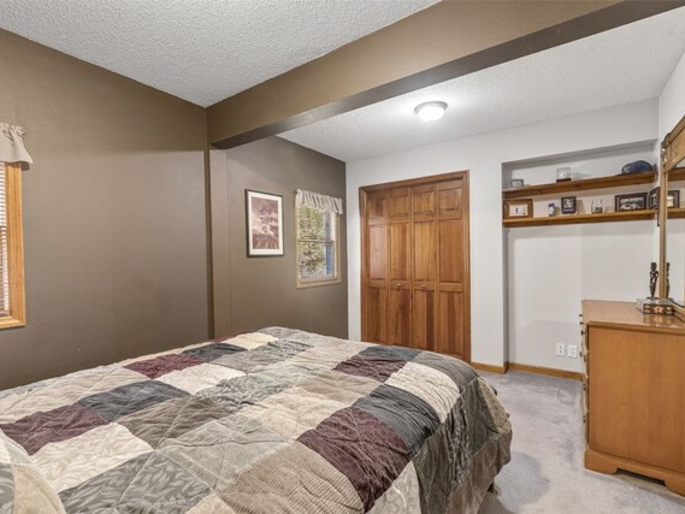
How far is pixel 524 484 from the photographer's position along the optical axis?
203 cm

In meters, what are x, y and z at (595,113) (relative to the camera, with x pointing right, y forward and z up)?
(2.33, 3.31, 1.32)

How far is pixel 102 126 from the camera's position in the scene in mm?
2424

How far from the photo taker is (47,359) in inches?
84.4

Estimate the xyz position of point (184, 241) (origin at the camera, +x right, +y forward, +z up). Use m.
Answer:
(-1.34, 2.94, 0.13)

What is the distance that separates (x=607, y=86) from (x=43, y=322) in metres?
4.36

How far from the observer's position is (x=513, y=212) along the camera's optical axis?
3.81 m

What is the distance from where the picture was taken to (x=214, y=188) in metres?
3.12

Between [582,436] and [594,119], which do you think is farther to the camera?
[594,119]

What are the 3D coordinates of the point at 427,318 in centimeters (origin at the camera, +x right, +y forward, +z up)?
(105, 436, -76)

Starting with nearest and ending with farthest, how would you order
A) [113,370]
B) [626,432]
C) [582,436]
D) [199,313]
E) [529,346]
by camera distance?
[113,370] → [626,432] → [582,436] → [199,313] → [529,346]

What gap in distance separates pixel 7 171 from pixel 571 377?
16.0 ft

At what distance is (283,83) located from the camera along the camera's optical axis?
257 centimetres

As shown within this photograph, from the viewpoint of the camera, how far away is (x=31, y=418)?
4.10 feet

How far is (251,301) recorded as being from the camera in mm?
3473

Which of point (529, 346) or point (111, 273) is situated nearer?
point (111, 273)

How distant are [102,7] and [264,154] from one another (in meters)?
1.89

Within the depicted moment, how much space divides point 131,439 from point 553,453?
250cm

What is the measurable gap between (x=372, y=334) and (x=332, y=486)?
3.88 meters

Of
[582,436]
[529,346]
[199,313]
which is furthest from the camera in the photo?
[529,346]

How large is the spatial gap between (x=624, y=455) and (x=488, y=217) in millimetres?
2388

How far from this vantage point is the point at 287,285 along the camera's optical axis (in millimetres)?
3891
